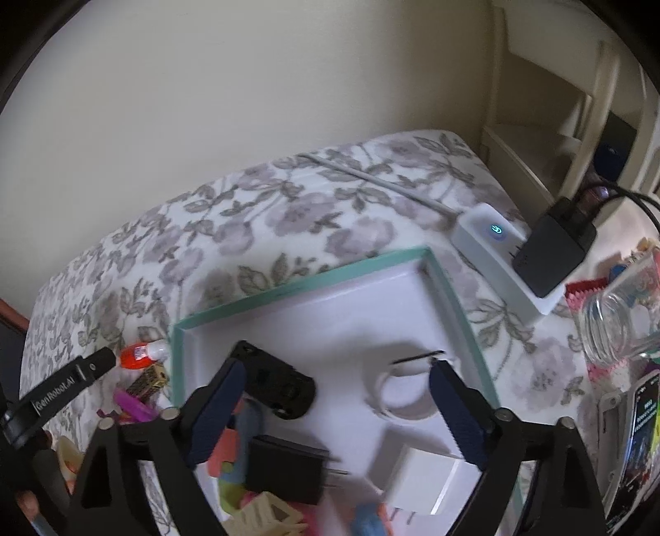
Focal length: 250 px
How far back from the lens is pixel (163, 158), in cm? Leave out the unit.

29.6

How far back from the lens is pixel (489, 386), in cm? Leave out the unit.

13.5

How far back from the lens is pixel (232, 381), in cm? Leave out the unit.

9.4

